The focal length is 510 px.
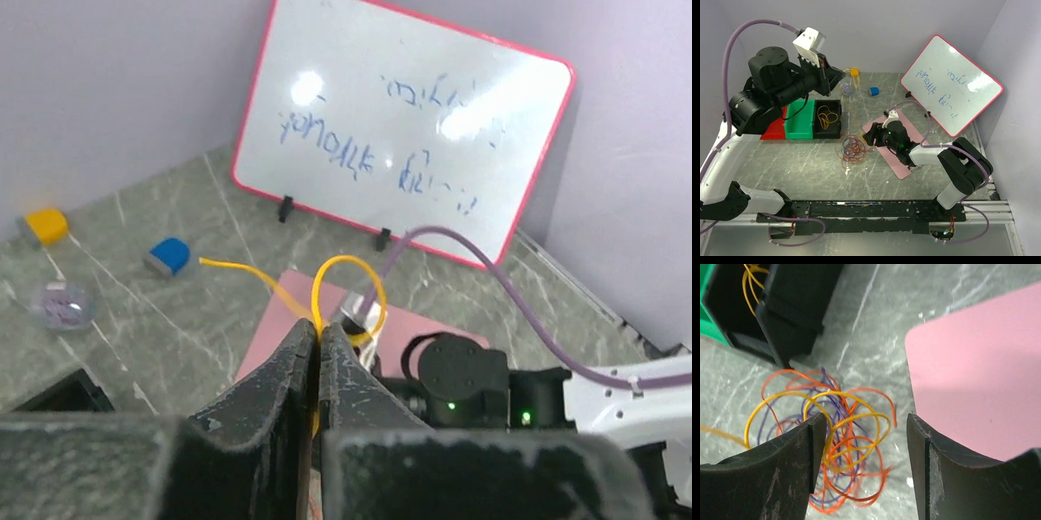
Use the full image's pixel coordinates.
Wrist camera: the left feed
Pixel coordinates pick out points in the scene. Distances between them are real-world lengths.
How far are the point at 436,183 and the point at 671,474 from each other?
17.27 inches

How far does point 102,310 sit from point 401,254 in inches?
16.67

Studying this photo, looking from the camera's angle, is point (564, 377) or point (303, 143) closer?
point (564, 377)

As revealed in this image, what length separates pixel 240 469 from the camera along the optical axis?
44mm

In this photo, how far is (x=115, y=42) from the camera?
1.942ft

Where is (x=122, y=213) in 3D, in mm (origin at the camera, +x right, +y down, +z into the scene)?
(-320, -66, 723)

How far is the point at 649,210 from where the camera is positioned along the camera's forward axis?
0.72 metres

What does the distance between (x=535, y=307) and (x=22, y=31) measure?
738mm

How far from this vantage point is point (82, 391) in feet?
1.69

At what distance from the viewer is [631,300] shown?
81.2 cm

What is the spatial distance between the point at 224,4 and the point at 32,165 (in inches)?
12.47

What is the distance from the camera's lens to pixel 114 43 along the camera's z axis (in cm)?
59.1

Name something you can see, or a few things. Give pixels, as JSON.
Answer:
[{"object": "yellow cable", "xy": [382, 301]}]

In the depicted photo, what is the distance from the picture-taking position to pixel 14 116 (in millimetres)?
569

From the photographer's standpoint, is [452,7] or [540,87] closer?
[540,87]

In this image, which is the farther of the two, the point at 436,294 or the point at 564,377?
the point at 436,294

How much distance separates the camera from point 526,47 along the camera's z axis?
2.204ft

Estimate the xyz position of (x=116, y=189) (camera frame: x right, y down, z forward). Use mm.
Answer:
(-337, -104, 743)
